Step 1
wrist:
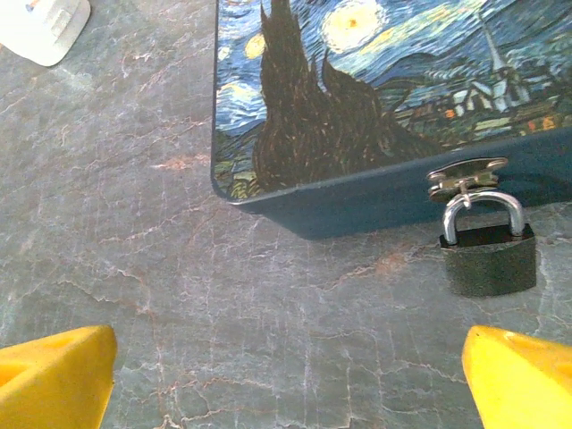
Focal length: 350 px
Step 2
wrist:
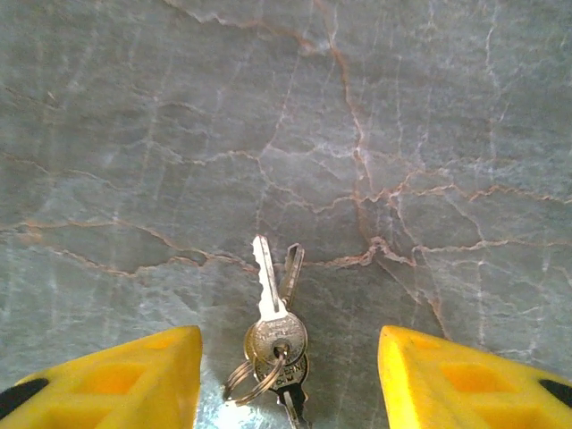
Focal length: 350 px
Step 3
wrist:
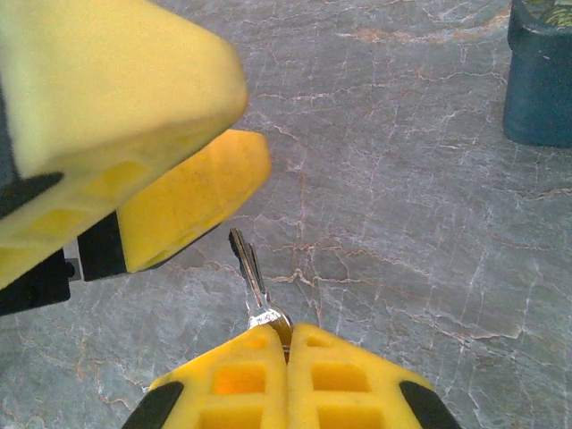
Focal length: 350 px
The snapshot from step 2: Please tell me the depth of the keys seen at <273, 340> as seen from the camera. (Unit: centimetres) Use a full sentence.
Relative to the camera, the keys seen at <273, 340> sits at a depth of 10.4 centimetres.
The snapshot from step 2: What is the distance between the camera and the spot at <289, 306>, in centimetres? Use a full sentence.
The estimated depth of the spot at <289, 306> from the camera is 10.8 centimetres.
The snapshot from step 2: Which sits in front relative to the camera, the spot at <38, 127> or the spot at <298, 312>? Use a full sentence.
Measured from the camera, the closer of the spot at <38, 127> and the spot at <298, 312> is the spot at <298, 312>.
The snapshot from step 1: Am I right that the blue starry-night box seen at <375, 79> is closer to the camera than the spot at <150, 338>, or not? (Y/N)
Y.
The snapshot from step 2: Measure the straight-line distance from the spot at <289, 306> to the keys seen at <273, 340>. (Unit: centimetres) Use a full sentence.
The real-world distance between the spot at <289, 306> and the keys seen at <273, 340> is approximately 1.1 centimetres.
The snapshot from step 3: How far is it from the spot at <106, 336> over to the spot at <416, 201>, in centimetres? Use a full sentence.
From the spot at <106, 336> to the spot at <416, 201> it is 22.3 centimetres.
